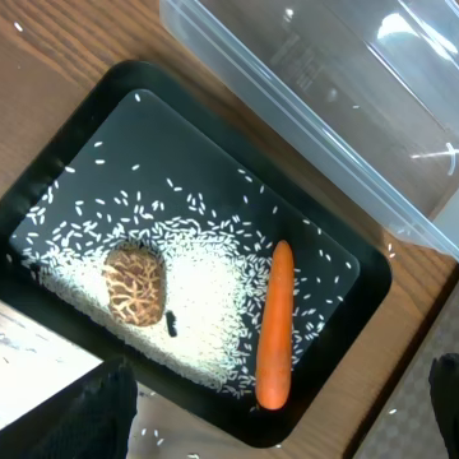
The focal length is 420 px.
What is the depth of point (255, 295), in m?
0.36
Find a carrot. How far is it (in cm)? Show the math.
Position in the image: (274, 352)
Opposite edges: (272, 408), (277, 245)
Apparent size = sqrt((277 - 272)^2 + (408 - 245)^2) = 163 px
True size ≈ 13.5 cm
Depth = focal length * true size / apparent size = 420 * 13.5 / 163 = 34.8 cm
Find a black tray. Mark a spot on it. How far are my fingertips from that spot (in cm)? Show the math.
Where the fingertips would meet: pixel (280, 376), depth ≈ 9.5 cm
Black tray: pixel (260, 427), depth ≈ 35.1 cm
Forward = object depth - fingertip depth = 35.1 - 9.5 = 25.6 cm
Right of the fingertips ≈ -2.0 cm
Down from the fingertips ≈ 13.4 cm
Total distance = sqrt(forward^2 + right^2 + down^2) = sqrt(25.6^2 + (-2.0)^2 + 13.4^2) = 29.0 cm
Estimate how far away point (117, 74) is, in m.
0.30
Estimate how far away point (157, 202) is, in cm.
32.8
